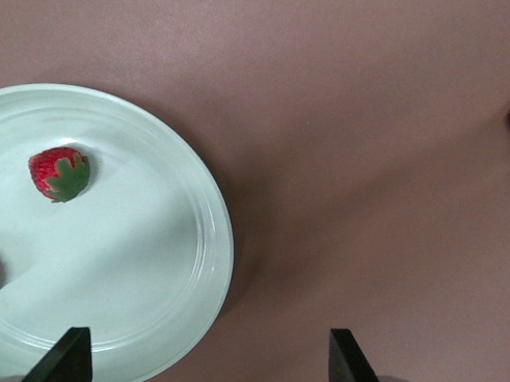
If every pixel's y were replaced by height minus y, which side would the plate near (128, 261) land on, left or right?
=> left
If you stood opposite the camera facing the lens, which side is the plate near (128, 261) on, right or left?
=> right
